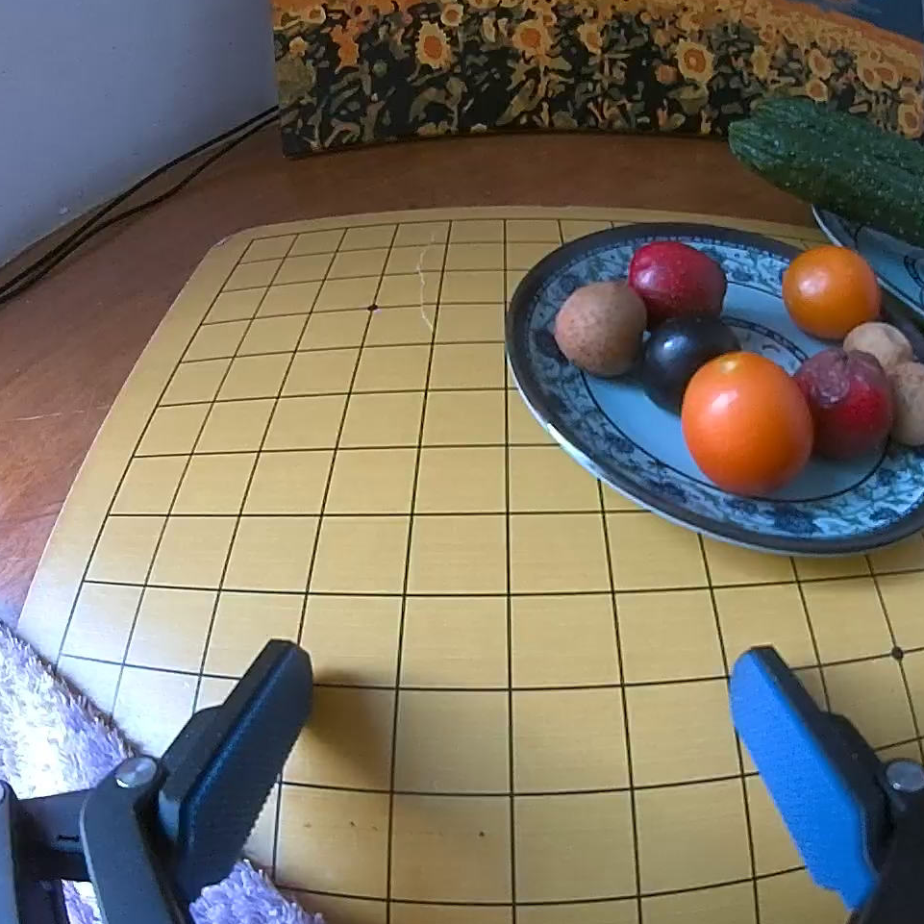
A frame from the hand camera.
With focus locked on the sunflower painting near (x=615, y=36), does the brown fruit near (x=599, y=327) sit behind the focus or in front of the focus?
In front of the focus.
Would the brown fruit near (x=599, y=327) need a longer hook than the sunflower painting near (x=615, y=36) to pull it in to the camera?
No.
When a scanner sweeps this picture from top to bottom, does it reach the brown fruit near (x=599, y=327) later than the sunflower painting near (x=615, y=36)?
Yes.
Scanning the photo bottom row first and moving up, which gets encountered earlier, the sunflower painting near (x=615, y=36) or the brown fruit near (x=599, y=327)?
The brown fruit.
